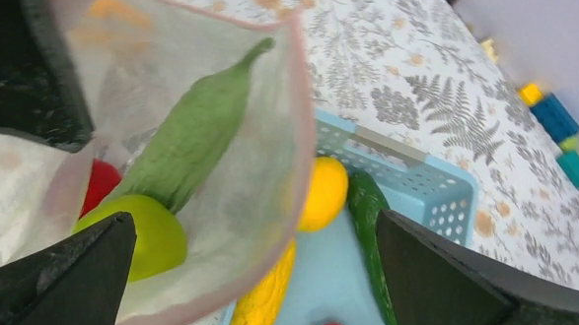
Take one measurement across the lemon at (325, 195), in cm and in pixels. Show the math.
Physical size ≈ 7.8 cm
Endpoints: (317, 230), (335, 158)
Size in the image = √((335 - 317)² + (230 - 158)²) = 74 px
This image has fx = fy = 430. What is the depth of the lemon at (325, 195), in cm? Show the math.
Depth = focal length · physical size / size in the image = 430 · 7.8 / 74 = 45.3 cm
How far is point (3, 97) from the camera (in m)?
0.147
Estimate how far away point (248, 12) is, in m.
0.541
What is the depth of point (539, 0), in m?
0.536
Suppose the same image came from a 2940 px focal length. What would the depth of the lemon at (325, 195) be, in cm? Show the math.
Depth = focal length · physical size / size in the image = 2940 · 7.8 / 74 = 309.9 cm
